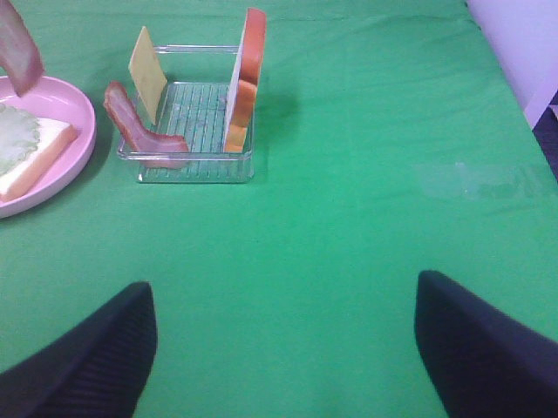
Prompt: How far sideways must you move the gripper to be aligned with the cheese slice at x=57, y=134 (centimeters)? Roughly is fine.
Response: left: 23 centimeters

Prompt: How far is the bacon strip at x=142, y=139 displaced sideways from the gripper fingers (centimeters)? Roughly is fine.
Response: left: 14 centimeters

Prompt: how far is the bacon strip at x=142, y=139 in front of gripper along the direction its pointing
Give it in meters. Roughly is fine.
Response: approximately 0.36 meters

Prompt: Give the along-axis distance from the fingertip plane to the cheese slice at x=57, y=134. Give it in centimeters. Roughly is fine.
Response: approximately 37 centimeters

